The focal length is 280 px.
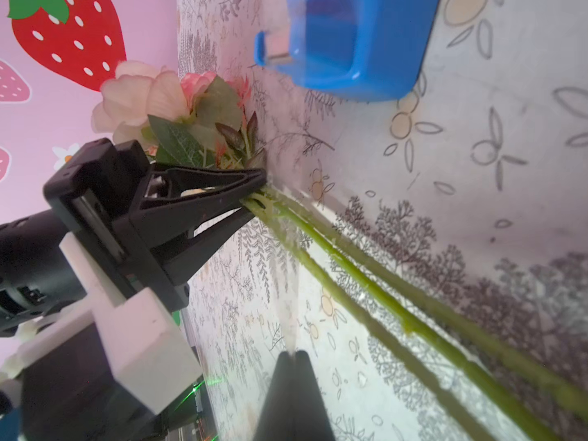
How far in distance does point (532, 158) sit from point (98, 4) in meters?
0.708

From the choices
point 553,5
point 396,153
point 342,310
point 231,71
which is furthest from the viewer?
point 231,71

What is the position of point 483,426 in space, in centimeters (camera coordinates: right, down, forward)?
(6.0, 6.0, 8.7)

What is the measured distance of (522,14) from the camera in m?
0.069

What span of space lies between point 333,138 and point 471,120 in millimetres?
67

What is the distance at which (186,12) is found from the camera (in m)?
0.435

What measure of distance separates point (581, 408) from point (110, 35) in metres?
0.733

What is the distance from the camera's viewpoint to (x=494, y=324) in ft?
0.269

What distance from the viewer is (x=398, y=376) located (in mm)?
116

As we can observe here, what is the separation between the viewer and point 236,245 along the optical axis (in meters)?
0.297

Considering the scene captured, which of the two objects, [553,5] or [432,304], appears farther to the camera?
[432,304]

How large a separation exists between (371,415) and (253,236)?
0.158m

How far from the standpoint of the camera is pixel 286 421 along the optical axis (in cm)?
6.6

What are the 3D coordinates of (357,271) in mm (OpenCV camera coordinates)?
(30, 22, 130)

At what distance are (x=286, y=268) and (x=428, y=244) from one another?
0.381ft

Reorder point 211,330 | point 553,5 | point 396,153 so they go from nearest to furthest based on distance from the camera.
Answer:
point 553,5, point 396,153, point 211,330

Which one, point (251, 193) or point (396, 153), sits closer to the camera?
point (396, 153)

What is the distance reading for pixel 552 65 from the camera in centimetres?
6.5

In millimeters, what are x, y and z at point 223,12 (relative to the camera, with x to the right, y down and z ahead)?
(-72, -197, 274)

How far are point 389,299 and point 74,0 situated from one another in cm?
70.1

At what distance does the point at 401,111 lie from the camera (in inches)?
4.07

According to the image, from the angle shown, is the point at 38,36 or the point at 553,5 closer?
the point at 553,5

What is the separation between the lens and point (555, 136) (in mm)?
66
